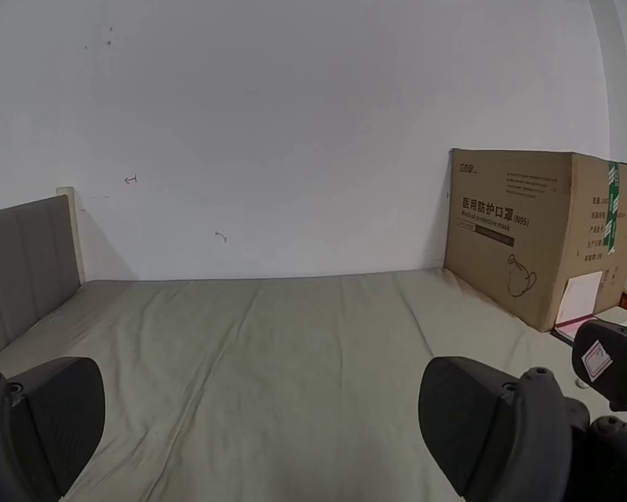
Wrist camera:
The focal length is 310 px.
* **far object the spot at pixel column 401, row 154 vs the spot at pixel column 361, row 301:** The spot at pixel column 401, row 154.
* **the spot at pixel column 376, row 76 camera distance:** 41.4 in.
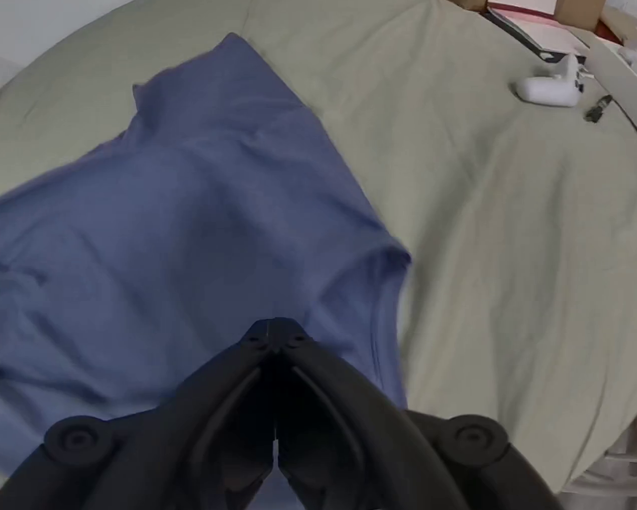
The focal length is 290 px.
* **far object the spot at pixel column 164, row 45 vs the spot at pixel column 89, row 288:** The spot at pixel column 164, row 45.
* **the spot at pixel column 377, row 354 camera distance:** 6.6 in.
